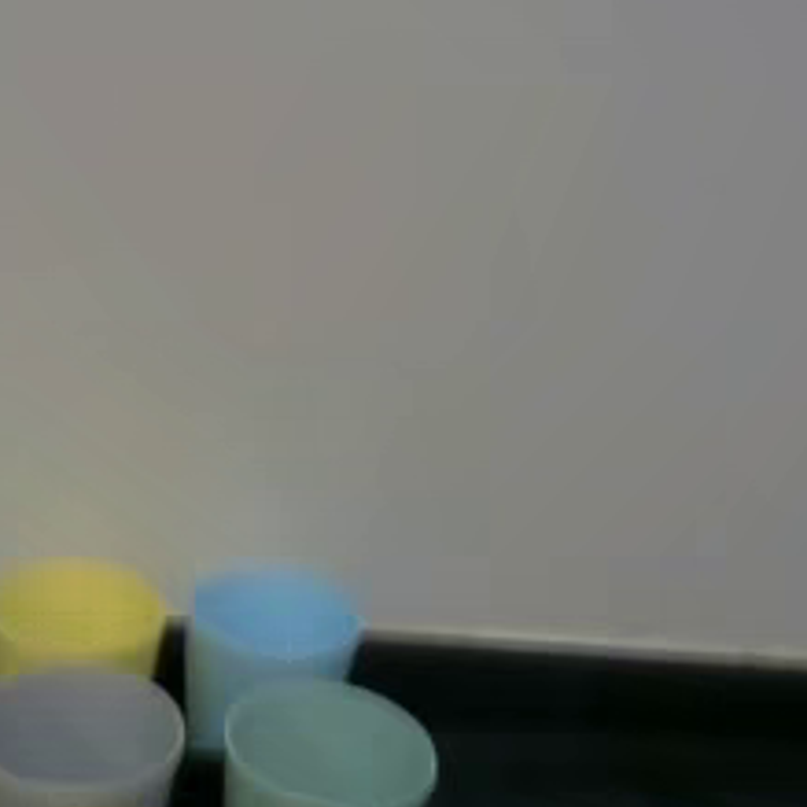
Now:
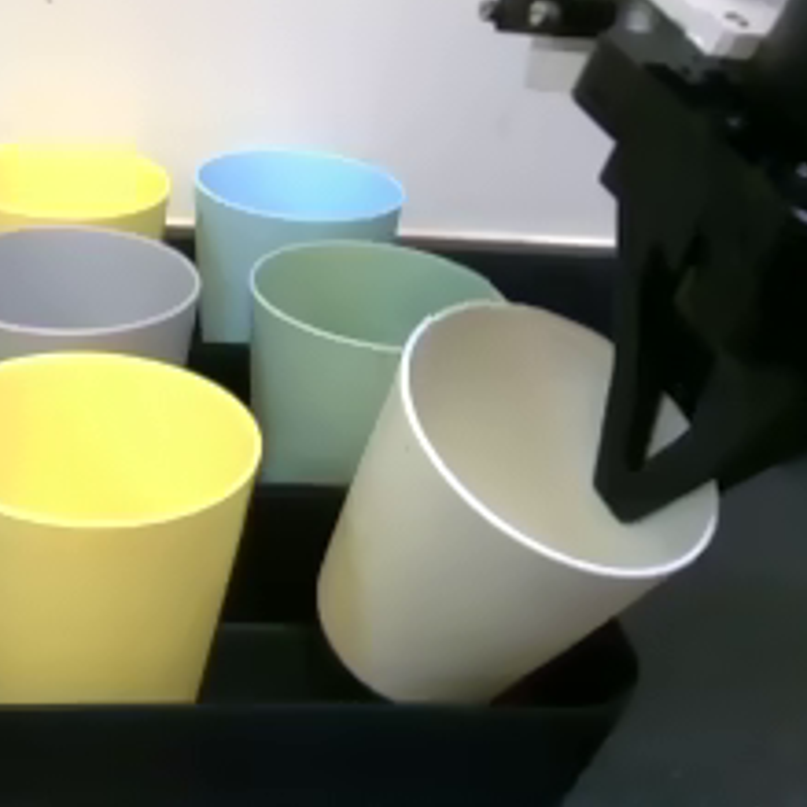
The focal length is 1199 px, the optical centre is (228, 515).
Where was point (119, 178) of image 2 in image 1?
[123, 612]
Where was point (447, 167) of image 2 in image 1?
[403, 584]
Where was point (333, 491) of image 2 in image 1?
out of view
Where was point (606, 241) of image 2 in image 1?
[536, 640]
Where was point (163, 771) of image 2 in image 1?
out of view
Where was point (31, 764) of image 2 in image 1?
out of view
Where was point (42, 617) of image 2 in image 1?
out of view
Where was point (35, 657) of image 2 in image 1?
out of view
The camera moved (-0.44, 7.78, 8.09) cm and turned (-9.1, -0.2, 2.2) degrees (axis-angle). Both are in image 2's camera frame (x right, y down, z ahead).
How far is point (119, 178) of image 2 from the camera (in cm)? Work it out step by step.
Match in image 1: (123, 612)
Lens distortion: small
With the camera's turn undone = (123, 612) rotated by (9.1, 0.2, -2.2) degrees = (127, 425)
Parallax in y = 425 - 178 = 247 px
Pixels from centre = 425 - 515 = -90 px
Depth = (focal length × move down - pixels from centre × move ahead) / parallax = (1199 × 7.78 - (-90) × 8.09) / 247 = (9328.22 - (-728.1)) / 247 = 10056.32 / 247 = 40.7 cm
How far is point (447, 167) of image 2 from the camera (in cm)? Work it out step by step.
Match in image 1: (403, 584)
Lens distortion: small
With the camera's turn undone = (403, 584) rotated by (9.1, 0.2, -2.2) degrees = (407, 386)
Parallax in y = 386 - 167 = 219 px
Pixels from centre = 386 - 515 = -129 px
Depth = (focal length × move down - pixels from centre × move ahead) / parallax = (1199 × 7.78 - (-129) × 8.09) / 219 = (9328.22 - (-1043.61)) / 219 = 10371.83 / 219 = 47.4 cm
